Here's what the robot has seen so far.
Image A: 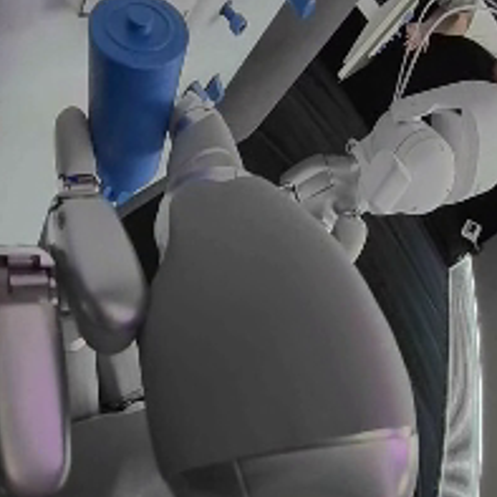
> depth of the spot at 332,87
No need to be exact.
2.0 m
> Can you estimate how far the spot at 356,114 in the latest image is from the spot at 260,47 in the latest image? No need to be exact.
2.0 m
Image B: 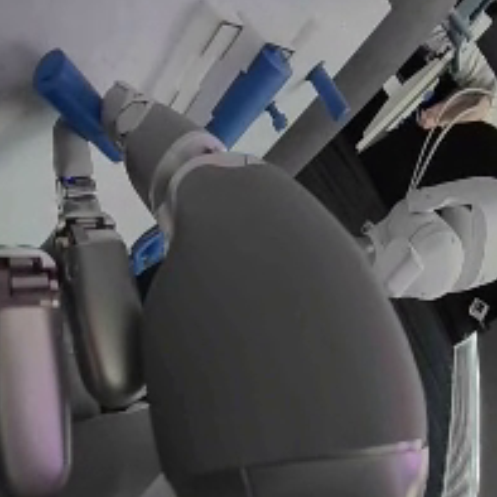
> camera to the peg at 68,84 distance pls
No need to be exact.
0.1 m
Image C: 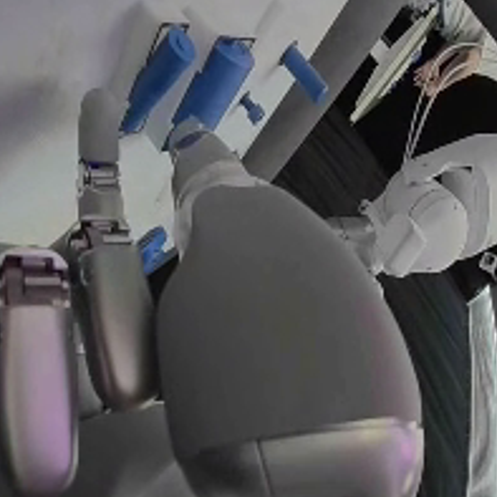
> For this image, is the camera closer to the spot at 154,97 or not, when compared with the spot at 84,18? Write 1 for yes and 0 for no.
0
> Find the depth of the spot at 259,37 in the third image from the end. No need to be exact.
0.4 m
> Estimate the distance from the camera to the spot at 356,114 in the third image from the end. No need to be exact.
2.2 m
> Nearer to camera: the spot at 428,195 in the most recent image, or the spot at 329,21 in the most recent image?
the spot at 329,21 in the most recent image
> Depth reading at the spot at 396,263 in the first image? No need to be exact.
1.8 m
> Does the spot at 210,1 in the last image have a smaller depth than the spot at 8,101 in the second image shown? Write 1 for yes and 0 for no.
0
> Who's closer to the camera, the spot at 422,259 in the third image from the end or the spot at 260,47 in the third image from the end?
the spot at 260,47 in the third image from the end
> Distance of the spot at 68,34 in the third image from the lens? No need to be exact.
0.1 m
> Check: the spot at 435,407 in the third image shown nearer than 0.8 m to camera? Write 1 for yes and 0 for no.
0
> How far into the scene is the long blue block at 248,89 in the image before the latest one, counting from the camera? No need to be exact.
0.2 m
